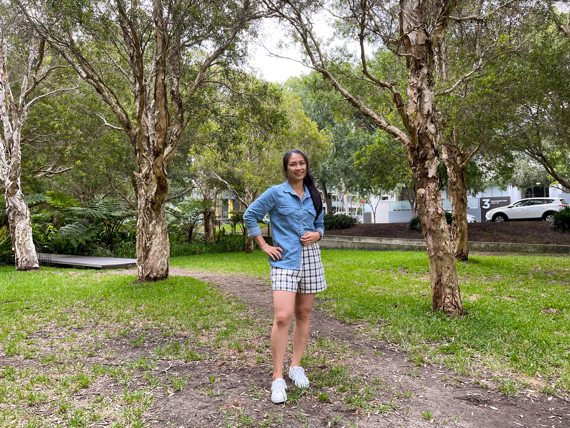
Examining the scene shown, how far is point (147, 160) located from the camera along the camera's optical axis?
8242 millimetres

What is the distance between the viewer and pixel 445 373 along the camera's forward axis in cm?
342

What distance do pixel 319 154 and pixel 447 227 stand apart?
549 inches

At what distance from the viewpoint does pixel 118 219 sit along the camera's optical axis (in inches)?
584

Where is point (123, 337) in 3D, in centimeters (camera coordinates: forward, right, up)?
(458, -209, -160)

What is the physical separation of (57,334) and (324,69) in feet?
22.2

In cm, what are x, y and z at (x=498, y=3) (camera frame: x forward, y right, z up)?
(870, 526, 519)

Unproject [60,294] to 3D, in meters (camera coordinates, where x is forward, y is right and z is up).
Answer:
(7.07, -4.51, -1.61)

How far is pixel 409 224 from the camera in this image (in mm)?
21453

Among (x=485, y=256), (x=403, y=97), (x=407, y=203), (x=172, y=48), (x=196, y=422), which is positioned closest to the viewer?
(x=196, y=422)

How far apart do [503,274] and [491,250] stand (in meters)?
6.95

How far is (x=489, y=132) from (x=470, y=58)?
2.22 metres

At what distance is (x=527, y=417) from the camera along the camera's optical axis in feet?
8.67

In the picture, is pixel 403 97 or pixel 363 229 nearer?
pixel 403 97

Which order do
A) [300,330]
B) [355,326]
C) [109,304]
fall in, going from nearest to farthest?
[300,330], [355,326], [109,304]

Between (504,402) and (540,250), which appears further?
(540,250)

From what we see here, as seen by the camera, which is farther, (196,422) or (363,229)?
(363,229)

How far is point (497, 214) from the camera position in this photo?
22750 mm

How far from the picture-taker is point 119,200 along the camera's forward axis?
1566 cm

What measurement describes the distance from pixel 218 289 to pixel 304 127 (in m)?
12.0

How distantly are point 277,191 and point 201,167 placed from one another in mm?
14253

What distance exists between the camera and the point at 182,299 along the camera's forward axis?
263 inches

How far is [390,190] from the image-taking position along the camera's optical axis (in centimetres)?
2398
